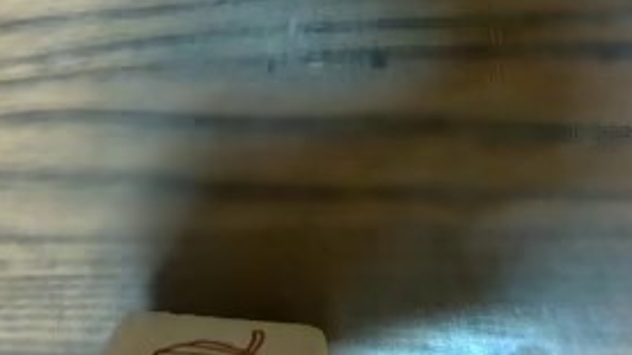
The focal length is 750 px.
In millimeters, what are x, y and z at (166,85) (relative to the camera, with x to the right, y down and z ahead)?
(-21, -13, 101)

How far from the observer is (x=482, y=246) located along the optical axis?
0.103 metres

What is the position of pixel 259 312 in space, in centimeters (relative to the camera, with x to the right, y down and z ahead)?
(-0.9, 2.0, 11.1)

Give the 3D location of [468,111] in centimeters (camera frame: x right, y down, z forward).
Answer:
(1.8, -0.8, 9.8)

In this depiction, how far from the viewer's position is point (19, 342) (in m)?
0.120

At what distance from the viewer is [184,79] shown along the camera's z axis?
0.330 feet

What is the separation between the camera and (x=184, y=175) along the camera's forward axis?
0.105 m

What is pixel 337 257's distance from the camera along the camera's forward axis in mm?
107

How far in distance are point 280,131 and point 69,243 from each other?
0.039 metres

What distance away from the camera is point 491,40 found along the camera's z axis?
0.309 feet

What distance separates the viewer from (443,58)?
96mm

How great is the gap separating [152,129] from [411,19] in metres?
0.038

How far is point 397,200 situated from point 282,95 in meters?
0.021

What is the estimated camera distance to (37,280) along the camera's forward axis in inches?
4.52

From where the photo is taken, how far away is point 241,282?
0.110m

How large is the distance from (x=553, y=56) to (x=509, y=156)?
1.3cm

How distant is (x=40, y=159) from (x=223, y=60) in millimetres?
33

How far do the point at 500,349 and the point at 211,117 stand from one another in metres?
0.051
